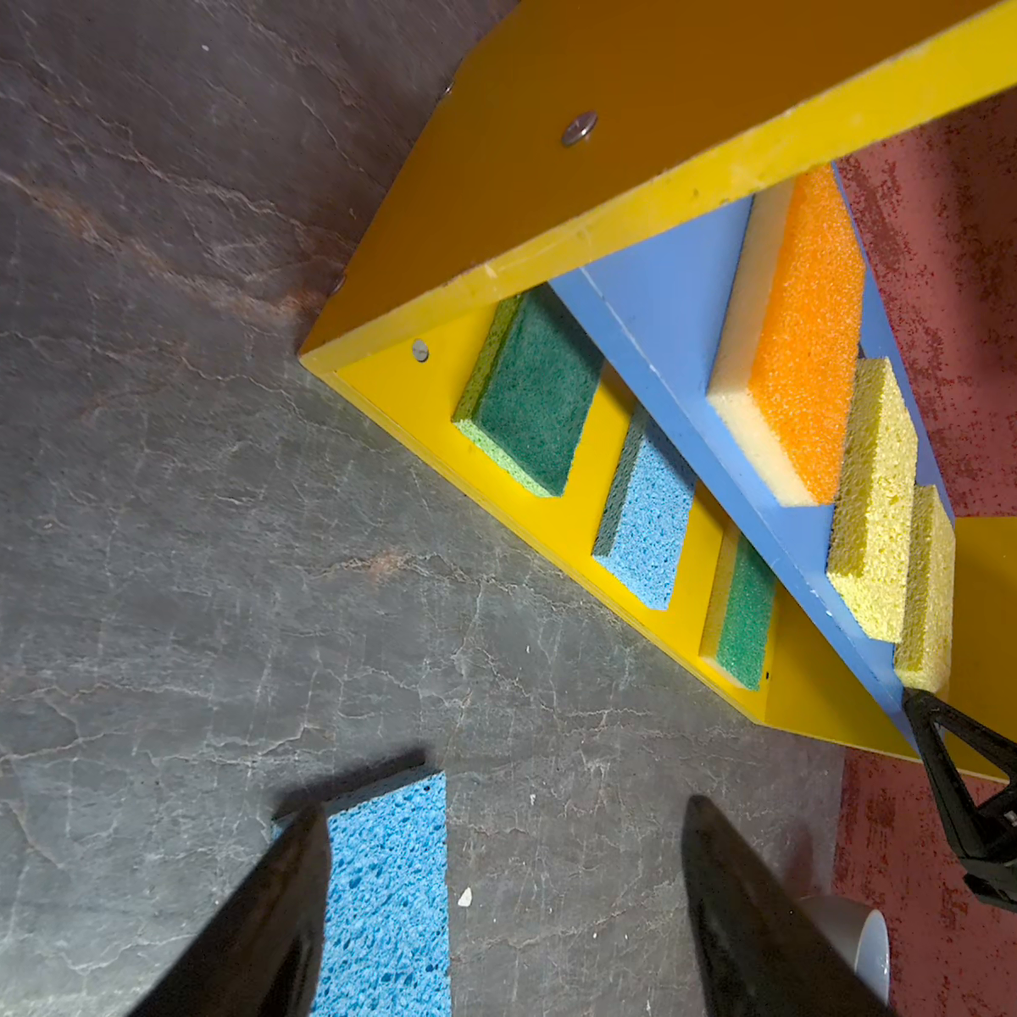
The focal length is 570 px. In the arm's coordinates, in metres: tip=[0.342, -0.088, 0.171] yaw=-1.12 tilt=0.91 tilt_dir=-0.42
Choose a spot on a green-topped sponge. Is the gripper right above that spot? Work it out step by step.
Green-topped sponge: pixel (532, 386)
Where the gripper would land: (187, 679)
Gap right in the image ≈ 0.148 m
Gap up in the image ≈ 0.122 m
Image right, in the arm's axes = (cos(yaw), sin(yaw)) = (cos(-1.12), sin(-1.12)) = (0.436, -0.900)
Image up, in the arm's axes = (-sin(yaw), cos(yaw)) = (0.900, 0.436)
Move = gap right * image right + gap up * image up = 0.148 * (0.436, -0.900) + 0.122 * (0.900, 0.436) = (0.174, -0.080) m
Goal = tip + move = (0.342, -0.088) + (0.174, -0.080) = (0.516, -0.168) m
Distance to move = sqrt(0.174^2 + (-0.080)^2) = 0.192 m
Lined up (within 0.02 m)? 0.192 >= 0.02, so no
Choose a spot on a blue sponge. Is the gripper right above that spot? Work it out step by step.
Blue sponge: pixel (386, 962)
Where the gripper would land: (187, 679)
Gap right in the image ≈ 0.079 m
Gap up in the image ≈ -0.122 m
Image right, in the arm's axes = (cos(yaw), sin(yaw)) = (cos(-1.12), sin(-1.12)) = (0.436, -0.900)
Image up, in the arm's axes = (-sin(yaw), cos(yaw)) = (0.900, 0.436)
Move = gap right * image right + gap up * image up = 0.079 * (0.436, -0.900) + (-0.122) * (0.900, 0.436) = (-0.075, -0.124) m
Goal = tip + move = (0.342, -0.088) + (-0.075, -0.124) = (0.267, -0.212) m
Distance to move = sqrt((-0.075)^2 + (-0.124)^2) = 0.145 m
Lined up (within 0.02 m)? 0.145 >= 0.02, so no
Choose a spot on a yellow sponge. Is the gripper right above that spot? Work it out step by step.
Yellow sponge: pixel (922, 662)
Where the gripper would land: (187, 679)
Gap right in the image ≈ 0.347 m
Gap up in the image ≈ -0.020 m (measured parallel to the ground, though from here the point appears above the landing spot)
Image right, in the arm's axes = (cos(yaw), sin(yaw)) = (cos(-1.12), sin(-1.12)) = (0.436, -0.900)
Image up, in the arm's axes = (-sin(yaw), cos(yaw)) = (0.900, 0.436)
Move = gap right * image right + gap up * image up = 0.347 * (0.436, -0.900) + (-0.020) * (0.900, 0.436) = (0.133, -0.321) m
Goal = tip + move = (0.342, -0.088) + (0.133, -0.321) = (0.475, -0.409) m
Distance to move = sqrt(0.133^2 + (-0.321)^2) = 0.347 m
Lined up (within 0.02 m)? 0.347 >= 0.02, so no
